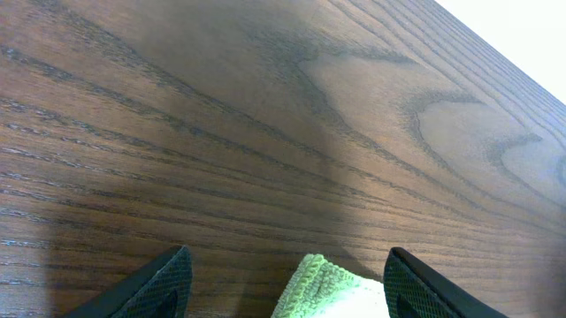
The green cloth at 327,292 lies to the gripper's right.
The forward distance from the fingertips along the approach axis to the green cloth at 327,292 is 12 millimetres.
